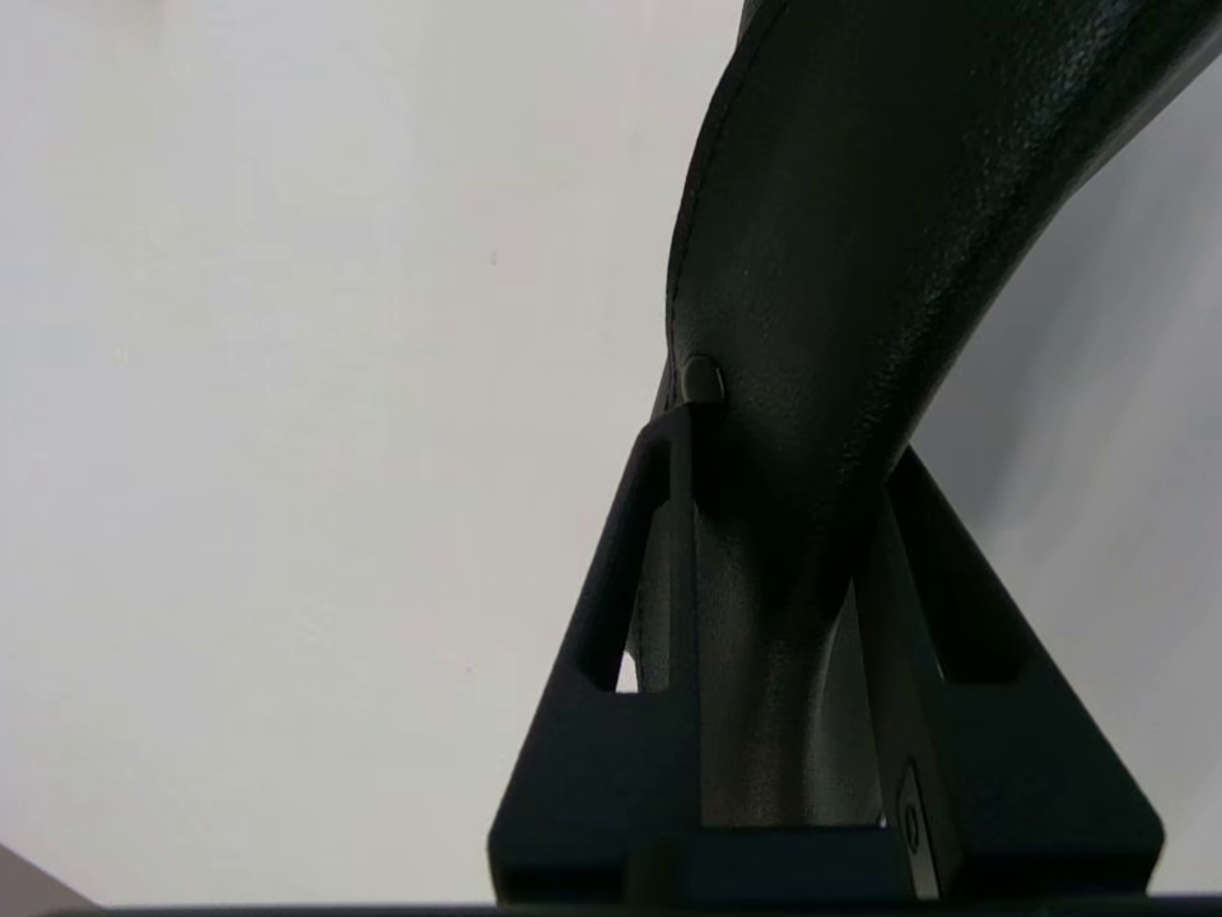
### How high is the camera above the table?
The camera is at 19.1 centimeters.

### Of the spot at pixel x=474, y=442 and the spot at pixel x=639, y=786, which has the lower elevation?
The spot at pixel x=474, y=442 is lower.

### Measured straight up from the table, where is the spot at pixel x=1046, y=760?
Its height is 13.1 centimeters.

